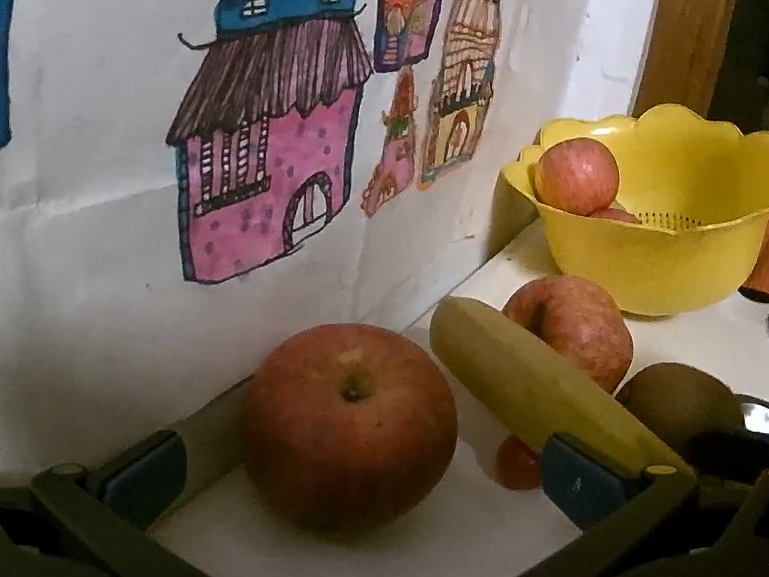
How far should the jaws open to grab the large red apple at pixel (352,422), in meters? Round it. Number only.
0.06
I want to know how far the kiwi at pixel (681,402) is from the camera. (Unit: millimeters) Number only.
201
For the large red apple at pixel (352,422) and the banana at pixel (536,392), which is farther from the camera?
banana
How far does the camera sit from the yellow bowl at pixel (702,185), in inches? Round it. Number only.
16
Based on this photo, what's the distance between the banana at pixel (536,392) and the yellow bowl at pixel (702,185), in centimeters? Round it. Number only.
33
